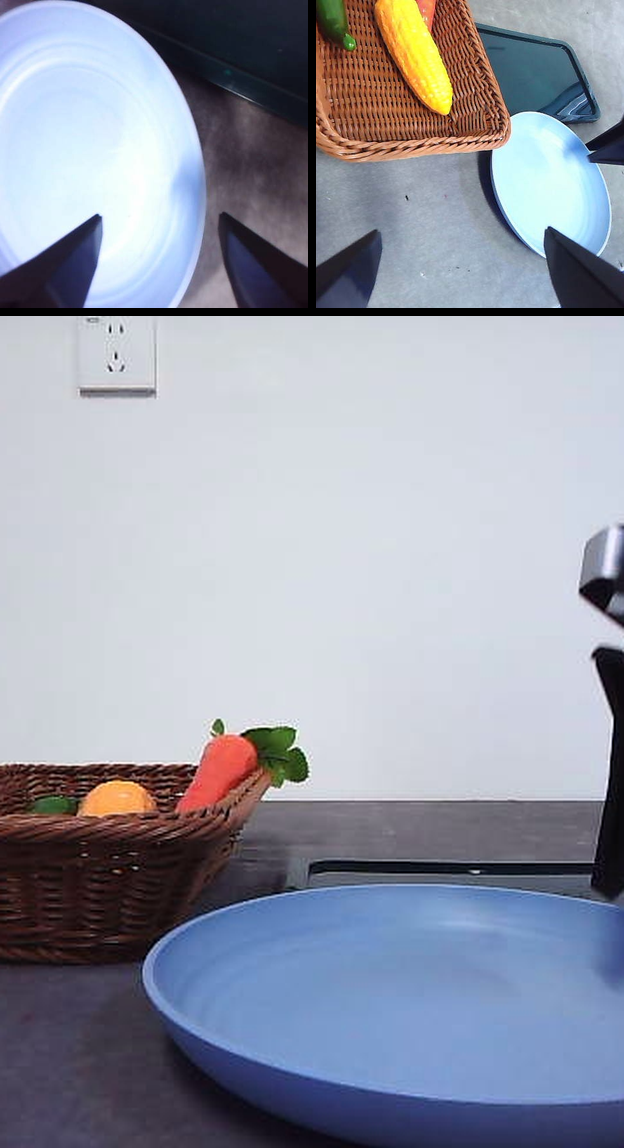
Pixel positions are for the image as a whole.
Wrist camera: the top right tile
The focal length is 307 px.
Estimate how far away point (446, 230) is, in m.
0.31
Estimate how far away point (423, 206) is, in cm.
30.8
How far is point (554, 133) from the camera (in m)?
0.45
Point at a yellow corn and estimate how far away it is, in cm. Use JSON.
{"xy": [414, 54], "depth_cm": 30.7}
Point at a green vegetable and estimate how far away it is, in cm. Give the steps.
Location: (333, 20)
Opposite edges: (320, 28), (347, 20)
Apparent size = sqrt((347 - 320)**2 + (28 - 20)**2) = 28 px
Actual size ~ 2.6 cm
Depth = focal length * actual size / apparent size = 307 * 2.6 / 28 = 28.5 cm
